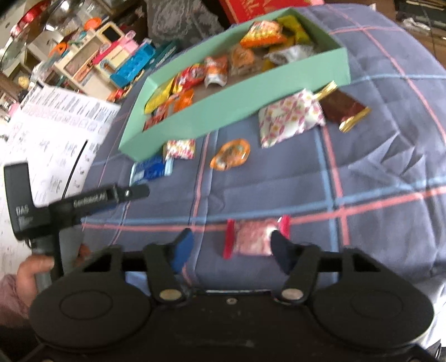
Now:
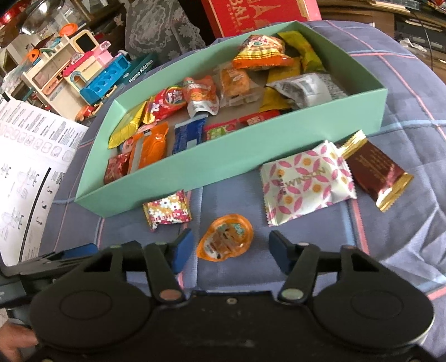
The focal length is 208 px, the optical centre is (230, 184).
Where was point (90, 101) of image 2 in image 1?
[120, 85]
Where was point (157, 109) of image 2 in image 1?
[183, 82]
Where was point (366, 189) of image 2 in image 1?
[334, 120]
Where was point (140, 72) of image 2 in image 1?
[165, 57]
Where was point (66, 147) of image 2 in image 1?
[101, 123]
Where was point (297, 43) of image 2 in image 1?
[291, 25]
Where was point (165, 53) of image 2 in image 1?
[187, 40]
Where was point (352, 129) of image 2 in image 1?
[326, 81]
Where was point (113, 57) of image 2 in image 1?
[139, 45]
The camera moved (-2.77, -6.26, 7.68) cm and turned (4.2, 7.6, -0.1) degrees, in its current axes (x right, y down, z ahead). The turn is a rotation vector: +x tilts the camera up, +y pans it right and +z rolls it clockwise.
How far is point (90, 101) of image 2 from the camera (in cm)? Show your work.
Same point in image 1: (120, 85)
Lens distortion: too large to triangulate
Depth ≈ 71.4 cm
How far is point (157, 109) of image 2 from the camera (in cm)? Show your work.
Same point in image 1: (183, 82)
Lens distortion: too large to triangulate
Depth ≈ 30.7 cm
